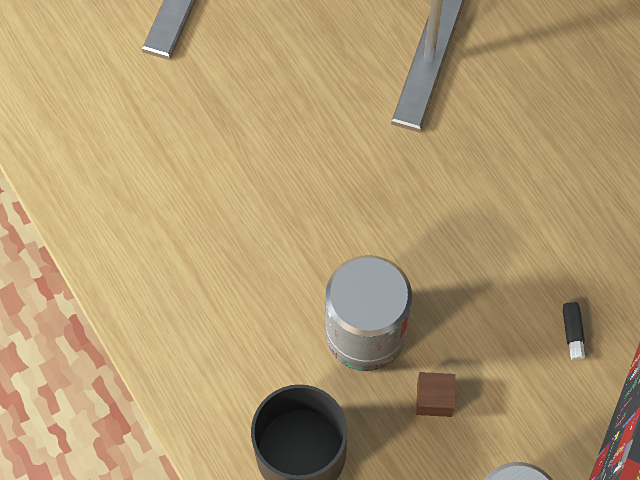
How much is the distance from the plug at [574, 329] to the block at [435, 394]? 148 millimetres
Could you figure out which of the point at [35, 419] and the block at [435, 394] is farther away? the point at [35, 419]
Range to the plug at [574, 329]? 1168 millimetres
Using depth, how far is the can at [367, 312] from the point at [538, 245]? 227 millimetres
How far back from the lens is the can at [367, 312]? 1073 millimetres
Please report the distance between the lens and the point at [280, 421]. 1146 millimetres
